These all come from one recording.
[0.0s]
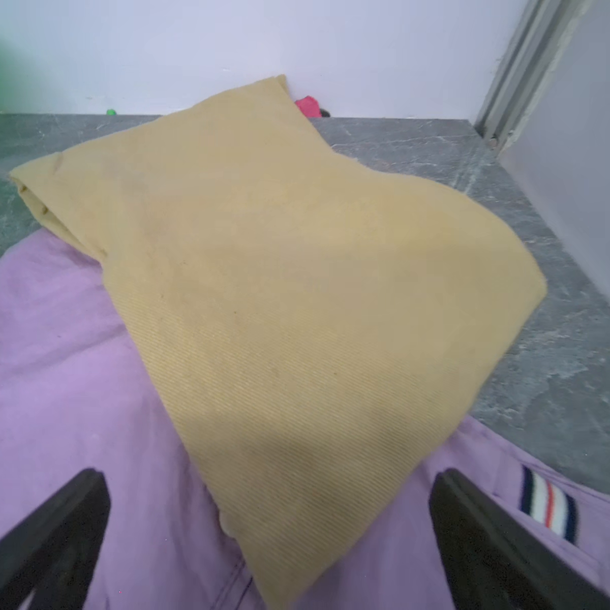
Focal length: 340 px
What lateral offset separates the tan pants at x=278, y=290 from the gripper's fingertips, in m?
0.008 m right.
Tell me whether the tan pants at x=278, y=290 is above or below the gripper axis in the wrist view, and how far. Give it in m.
0.006 m up.
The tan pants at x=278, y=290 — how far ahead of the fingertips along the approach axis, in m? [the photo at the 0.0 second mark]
0.113 m.
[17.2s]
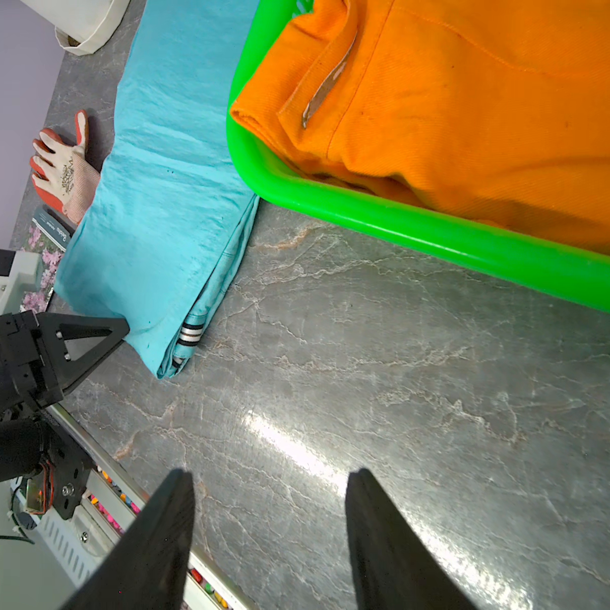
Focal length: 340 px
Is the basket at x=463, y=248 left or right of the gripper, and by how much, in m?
0.086 m right.
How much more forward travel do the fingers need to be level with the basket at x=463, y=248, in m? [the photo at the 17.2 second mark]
0.080 m.
